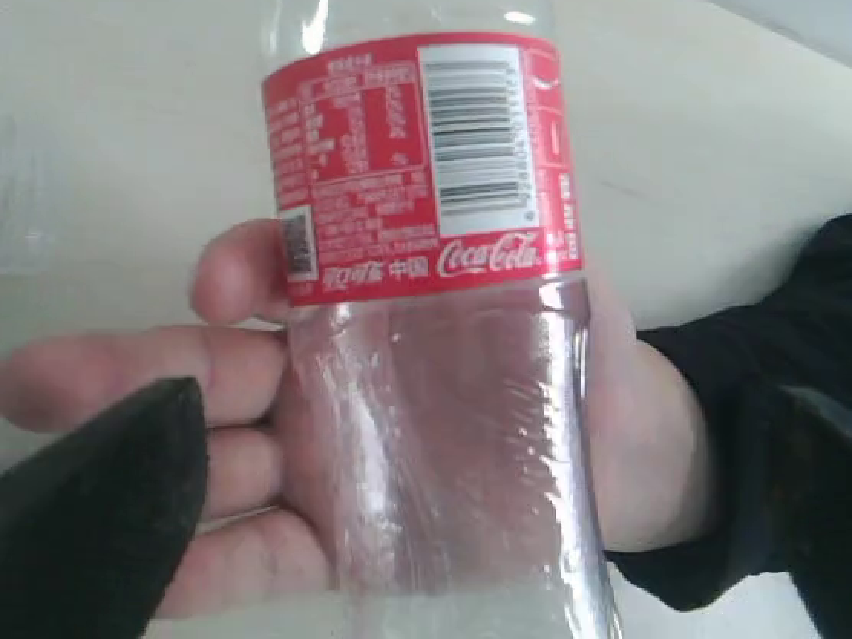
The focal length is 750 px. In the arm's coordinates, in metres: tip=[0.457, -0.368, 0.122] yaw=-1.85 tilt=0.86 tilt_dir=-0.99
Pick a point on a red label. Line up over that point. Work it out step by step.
Red label: at (420, 147)
Going straight down, the gripper lands at: (478, 437)
Offset right in the image: about -0.016 m
Offset up in the image: about 0.045 m
Image right, in the arm's axes = (cos(yaw), sin(yaw)) = (cos(-1.85), sin(-1.85)) = (-0.276, -0.961)
Image up, in the arm's axes = (-sin(yaw), cos(yaw)) = (0.961, -0.276)
Move = offset right * image right + offset up * image up = -0.016 * (-0.276, -0.961) + 0.045 * (0.961, -0.276) = (0.048, 0.003) m
Target = tip + move = (0.457, -0.368) + (0.048, 0.003) = (0.505, -0.365) m
Distance to move = sqrt(0.048^2 + 0.003^2) = 0.048 m
Lined up before the move (within 0.02 m)? 0.048 >= 0.02, so no
